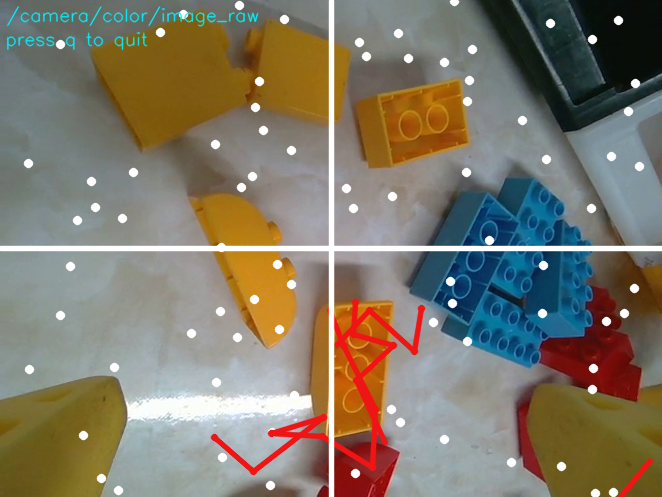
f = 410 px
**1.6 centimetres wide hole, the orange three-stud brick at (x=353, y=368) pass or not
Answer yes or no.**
No

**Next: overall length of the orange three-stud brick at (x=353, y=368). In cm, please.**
6.3

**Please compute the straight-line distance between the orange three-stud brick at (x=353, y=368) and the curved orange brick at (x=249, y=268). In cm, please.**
7.9

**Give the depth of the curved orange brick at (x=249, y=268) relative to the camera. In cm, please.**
15.1

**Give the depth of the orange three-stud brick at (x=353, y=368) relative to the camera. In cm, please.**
19.6

